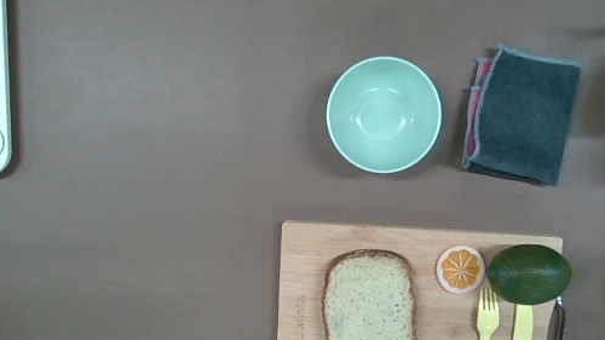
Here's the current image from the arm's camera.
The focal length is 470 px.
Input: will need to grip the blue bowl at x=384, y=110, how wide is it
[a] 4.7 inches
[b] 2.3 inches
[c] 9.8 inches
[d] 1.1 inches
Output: a
